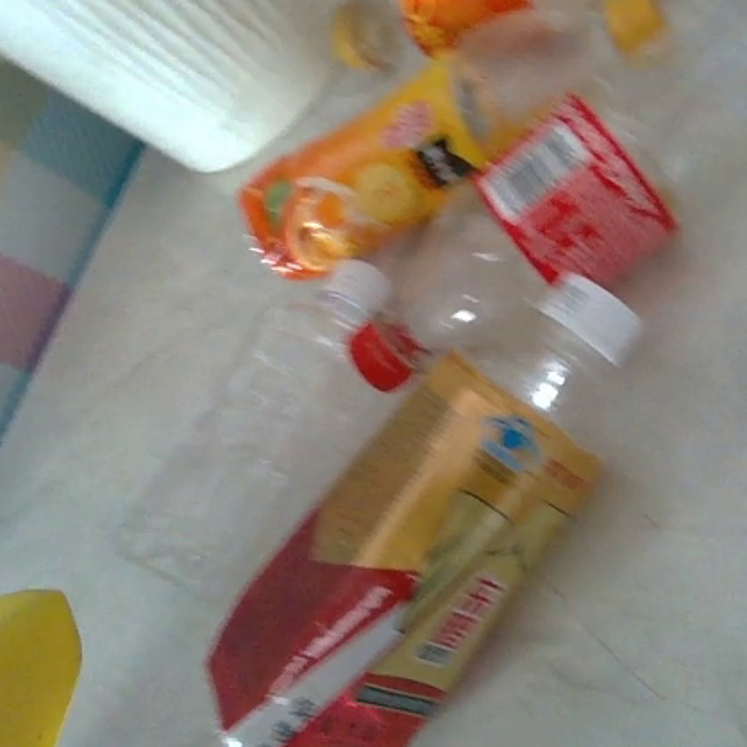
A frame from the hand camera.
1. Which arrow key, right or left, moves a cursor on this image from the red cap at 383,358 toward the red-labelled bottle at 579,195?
right
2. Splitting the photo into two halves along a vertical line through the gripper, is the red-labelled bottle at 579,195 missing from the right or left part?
left
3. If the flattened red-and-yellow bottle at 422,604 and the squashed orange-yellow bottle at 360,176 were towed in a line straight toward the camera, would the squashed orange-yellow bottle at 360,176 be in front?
no
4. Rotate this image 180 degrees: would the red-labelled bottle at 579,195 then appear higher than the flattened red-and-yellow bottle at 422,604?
no
